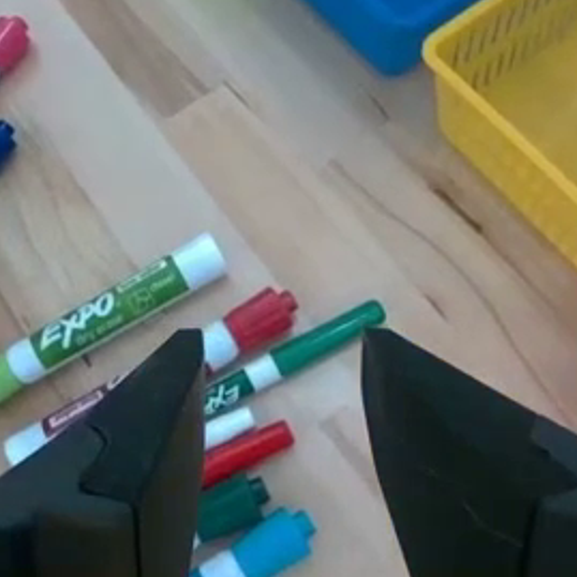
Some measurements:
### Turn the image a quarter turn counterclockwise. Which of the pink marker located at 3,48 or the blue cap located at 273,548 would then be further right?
the blue cap

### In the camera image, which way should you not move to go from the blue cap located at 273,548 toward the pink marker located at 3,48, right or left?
right

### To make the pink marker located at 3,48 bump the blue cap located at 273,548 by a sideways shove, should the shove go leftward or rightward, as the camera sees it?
rightward

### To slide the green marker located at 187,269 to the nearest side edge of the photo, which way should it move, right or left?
left

